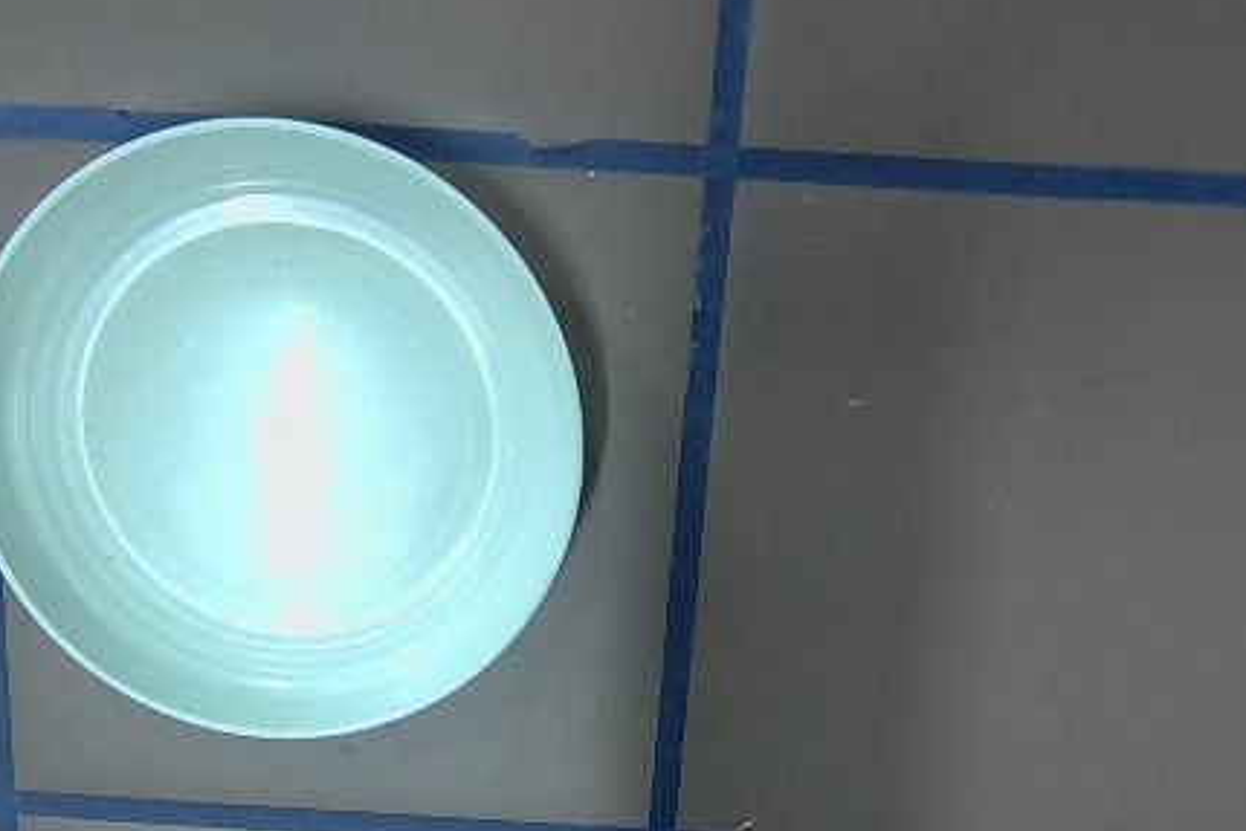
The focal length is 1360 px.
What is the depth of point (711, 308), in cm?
43.9
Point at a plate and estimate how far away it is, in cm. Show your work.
Pixel: (268, 398)
Opposite edges: (269, 120), (269, 736)
Size in the image = 736 − 120 = 616 px
True size ≈ 20.0 cm
Distance from the camera = focal length × true size ÷ size in the image = 1360 × 20.0 ÷ 616 = 44.2 cm
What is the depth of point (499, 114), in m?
0.425
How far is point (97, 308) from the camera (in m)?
0.435
